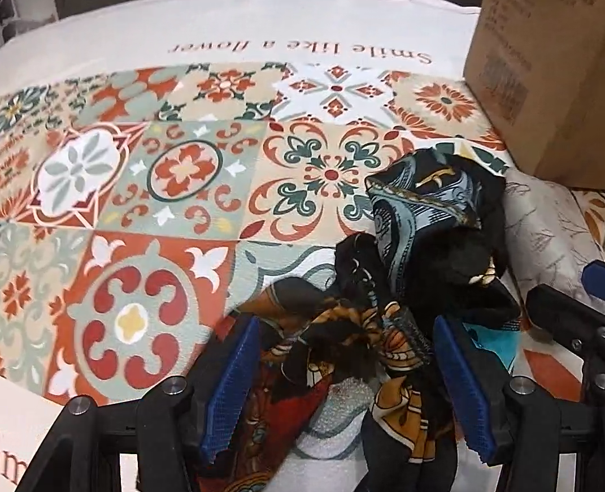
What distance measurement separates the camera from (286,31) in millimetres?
324

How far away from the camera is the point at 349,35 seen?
318 mm

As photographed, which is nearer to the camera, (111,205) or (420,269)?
(420,269)

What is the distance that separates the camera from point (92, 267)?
0.167m

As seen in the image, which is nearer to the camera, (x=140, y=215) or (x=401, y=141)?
(x=140, y=215)

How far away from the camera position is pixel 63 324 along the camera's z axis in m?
0.148

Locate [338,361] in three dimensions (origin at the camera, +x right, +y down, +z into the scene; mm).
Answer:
(13, 43, 125)

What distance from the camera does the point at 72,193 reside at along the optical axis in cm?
19.7

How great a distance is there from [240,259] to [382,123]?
0.457 feet

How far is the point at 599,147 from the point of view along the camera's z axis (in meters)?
0.154

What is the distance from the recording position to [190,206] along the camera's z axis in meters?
0.187

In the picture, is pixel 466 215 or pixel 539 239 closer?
pixel 466 215

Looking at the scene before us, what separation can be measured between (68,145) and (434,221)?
0.272 metres

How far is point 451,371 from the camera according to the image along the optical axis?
0.305 ft

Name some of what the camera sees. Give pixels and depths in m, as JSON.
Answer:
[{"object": "crumpled black patterned scarf", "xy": [408, 263], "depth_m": 0.110}]

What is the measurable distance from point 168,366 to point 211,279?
0.047 metres

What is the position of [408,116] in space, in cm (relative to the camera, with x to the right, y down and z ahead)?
(7.6, -9.5, 23.4)

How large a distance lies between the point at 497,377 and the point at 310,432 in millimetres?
78
